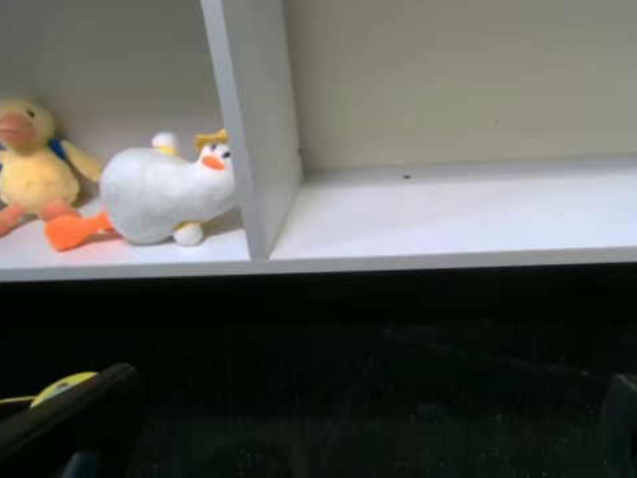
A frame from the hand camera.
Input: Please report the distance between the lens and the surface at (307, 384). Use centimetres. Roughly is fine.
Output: I'd say 33 centimetres.
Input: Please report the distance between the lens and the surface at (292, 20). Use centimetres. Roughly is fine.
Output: I'd say 42 centimetres.
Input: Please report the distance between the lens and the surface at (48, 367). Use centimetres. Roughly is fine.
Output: I'd say 38 centimetres.
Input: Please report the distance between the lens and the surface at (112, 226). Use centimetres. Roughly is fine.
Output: I'd say 38 centimetres.
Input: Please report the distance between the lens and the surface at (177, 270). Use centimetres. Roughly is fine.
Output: I'd say 34 centimetres.
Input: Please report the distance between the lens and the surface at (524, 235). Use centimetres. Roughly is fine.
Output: I'd say 31 centimetres.
